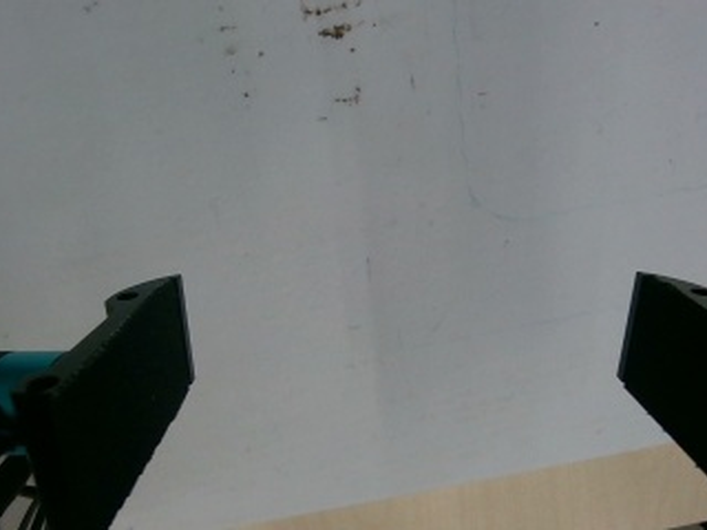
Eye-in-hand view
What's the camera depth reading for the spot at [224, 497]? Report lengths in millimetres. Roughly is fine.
roughly 335 mm

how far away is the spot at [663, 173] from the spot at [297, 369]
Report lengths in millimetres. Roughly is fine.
roughly 257 mm

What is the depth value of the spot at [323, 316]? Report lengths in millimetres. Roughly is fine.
roughly 297 mm

